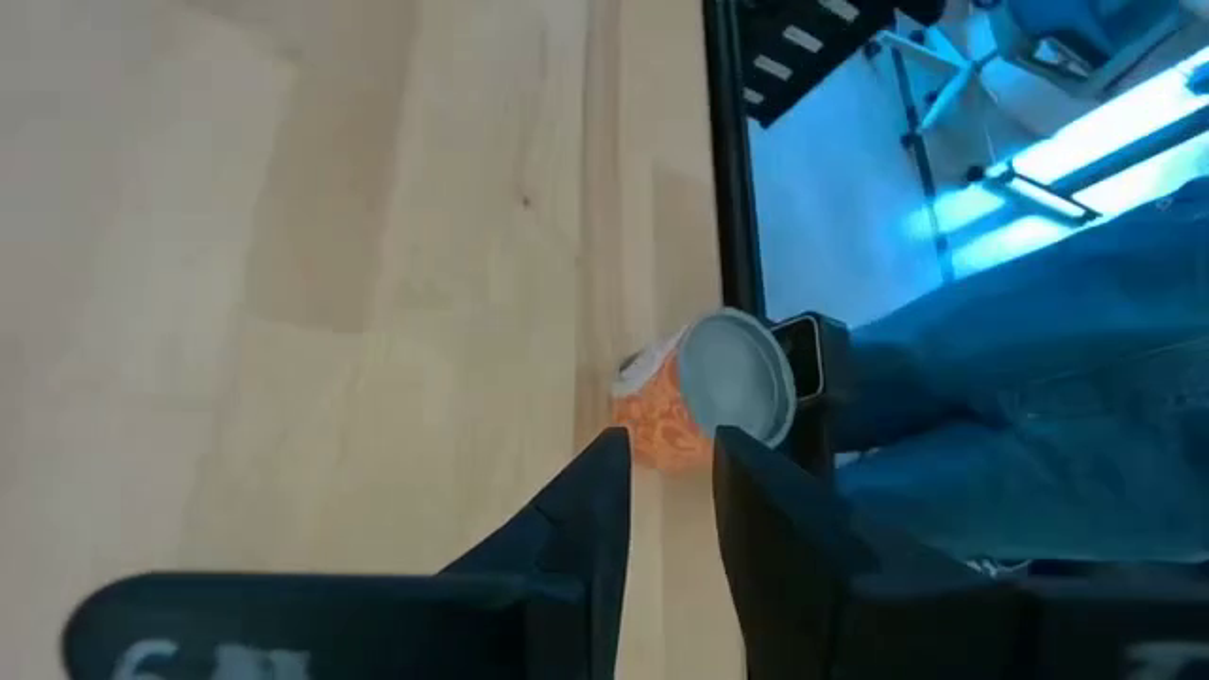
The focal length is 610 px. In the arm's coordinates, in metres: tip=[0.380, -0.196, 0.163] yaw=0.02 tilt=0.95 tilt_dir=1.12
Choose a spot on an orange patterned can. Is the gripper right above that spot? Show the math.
Orange patterned can: at (707, 380)
Where the gripper would land: (410, 557)
Offset right in the picture ≈ 0.097 m
Offset up in the picture ≈ 0.072 m
Picture right, in the arm's axes = (cos(yaw), sin(yaw)) = (cos(0.02), sin(0.02)) = (1.000, 0.020)
Picture up, in the arm's axes = (-sin(yaw), cos(yaw)) = (-0.020, 1.000)
Move = offset right · picture right + offset up · picture up = 0.097 · (1.000, 0.020) + 0.072 · (-0.020, 1.000) = (0.096, 0.074) m
Goal = tip + move = (0.380, -0.196) + (0.096, 0.074) = (0.476, -0.122) m
Distance to move = √(0.096² + 0.074²) = 0.121 m
Lined up (within 0.02 m)? 0.121 ≥ 0.02, so no
